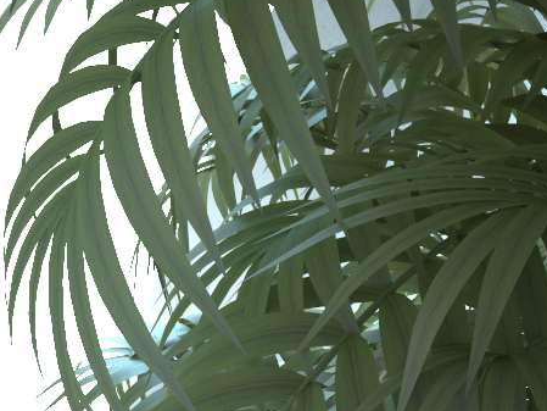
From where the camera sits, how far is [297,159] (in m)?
0.37

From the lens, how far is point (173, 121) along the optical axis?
0.36 m

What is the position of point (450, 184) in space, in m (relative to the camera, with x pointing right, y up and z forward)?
(0.06, 0.01, 0.39)

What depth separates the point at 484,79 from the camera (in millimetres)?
715

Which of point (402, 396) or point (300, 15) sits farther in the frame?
point (300, 15)

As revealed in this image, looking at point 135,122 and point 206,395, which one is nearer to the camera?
point 206,395

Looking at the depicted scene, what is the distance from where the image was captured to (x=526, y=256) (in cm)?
34

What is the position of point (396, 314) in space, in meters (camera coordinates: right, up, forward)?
(0.05, -0.04, 0.41)

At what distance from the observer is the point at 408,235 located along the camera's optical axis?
0.36 metres

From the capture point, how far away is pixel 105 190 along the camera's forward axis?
2.34 metres

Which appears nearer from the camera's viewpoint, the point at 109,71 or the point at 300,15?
the point at 300,15

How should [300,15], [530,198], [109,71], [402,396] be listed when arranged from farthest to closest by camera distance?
[109,71]
[530,198]
[300,15]
[402,396]

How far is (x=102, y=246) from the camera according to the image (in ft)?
1.20

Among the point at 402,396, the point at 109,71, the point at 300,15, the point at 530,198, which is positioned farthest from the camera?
the point at 109,71

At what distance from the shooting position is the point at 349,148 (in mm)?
532

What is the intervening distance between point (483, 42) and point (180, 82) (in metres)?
1.58

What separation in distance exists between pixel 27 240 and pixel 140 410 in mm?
338

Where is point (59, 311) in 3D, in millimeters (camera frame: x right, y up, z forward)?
(-78, -39, 388)

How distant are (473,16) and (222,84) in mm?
461

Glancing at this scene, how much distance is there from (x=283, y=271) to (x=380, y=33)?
0.21 metres

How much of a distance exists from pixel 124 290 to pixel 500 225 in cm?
12

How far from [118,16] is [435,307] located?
0.57 feet

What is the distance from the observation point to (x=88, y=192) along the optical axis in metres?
0.38
